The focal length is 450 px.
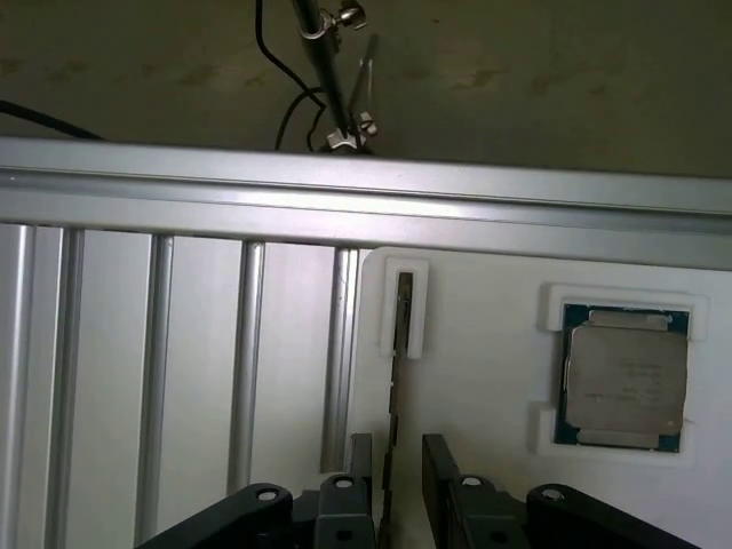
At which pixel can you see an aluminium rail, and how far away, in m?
[366,193], 0.189 m

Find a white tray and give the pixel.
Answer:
(480,378)

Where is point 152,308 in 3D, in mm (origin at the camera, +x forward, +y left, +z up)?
(193, 92, -12)

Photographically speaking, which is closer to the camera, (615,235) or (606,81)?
(615,235)

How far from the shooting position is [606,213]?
7.29 inches

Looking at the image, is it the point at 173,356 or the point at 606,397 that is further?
the point at 173,356

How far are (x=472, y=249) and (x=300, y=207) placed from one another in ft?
0.243

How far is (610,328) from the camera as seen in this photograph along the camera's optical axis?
0.537 feet

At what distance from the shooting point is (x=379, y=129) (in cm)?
104.3

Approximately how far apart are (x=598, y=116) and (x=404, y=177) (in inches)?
41.23

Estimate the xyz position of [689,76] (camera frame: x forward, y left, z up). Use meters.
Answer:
(1.029, -0.749, 0.471)

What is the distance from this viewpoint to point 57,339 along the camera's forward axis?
194 mm

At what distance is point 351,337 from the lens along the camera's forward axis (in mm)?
190

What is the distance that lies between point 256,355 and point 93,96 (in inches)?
45.79

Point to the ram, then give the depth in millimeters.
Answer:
(398,342), 161 millimeters

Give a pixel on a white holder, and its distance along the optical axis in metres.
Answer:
(418, 311), 0.158 metres

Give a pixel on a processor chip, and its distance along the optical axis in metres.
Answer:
(627, 382), 0.163 metres

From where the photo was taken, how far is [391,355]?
0.160 meters

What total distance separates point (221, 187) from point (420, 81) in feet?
3.191

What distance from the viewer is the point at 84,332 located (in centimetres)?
19.3

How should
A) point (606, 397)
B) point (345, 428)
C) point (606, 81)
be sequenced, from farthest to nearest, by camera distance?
point (606, 81), point (345, 428), point (606, 397)

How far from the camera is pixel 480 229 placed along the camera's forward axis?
0.605ft
